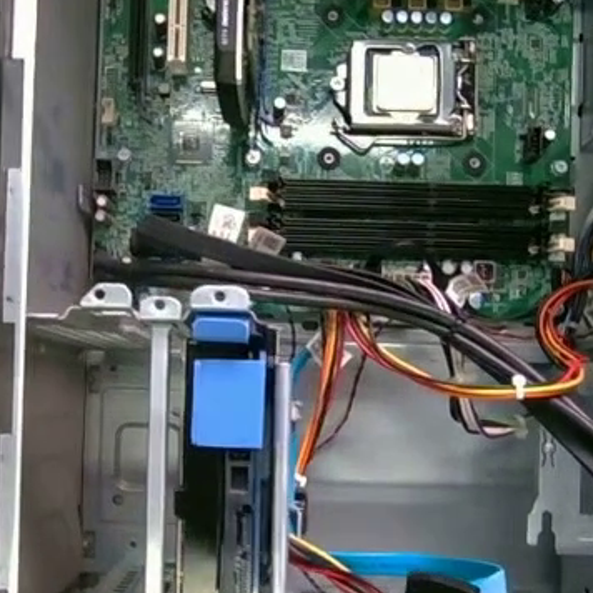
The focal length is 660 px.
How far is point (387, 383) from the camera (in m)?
0.357
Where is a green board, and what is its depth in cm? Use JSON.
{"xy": [165, 127], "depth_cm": 34.0}
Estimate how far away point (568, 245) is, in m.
0.320
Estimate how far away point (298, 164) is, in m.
0.340
